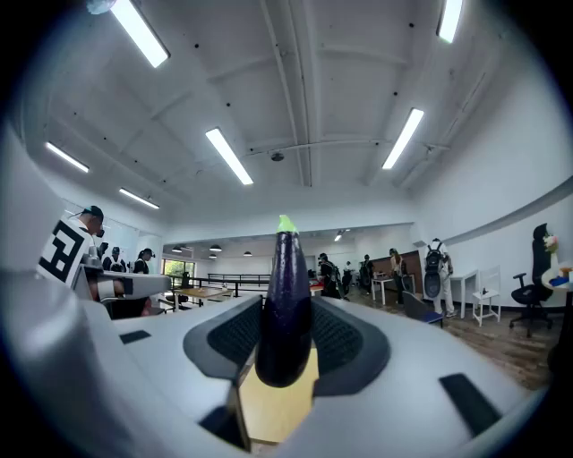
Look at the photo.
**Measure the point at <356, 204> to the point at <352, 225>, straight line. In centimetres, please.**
63.0

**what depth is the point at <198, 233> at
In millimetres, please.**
3829

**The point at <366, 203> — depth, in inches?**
128.5

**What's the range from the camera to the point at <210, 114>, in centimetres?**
173.9

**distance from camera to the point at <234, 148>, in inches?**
100.1

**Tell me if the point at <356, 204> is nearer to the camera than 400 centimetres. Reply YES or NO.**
YES.

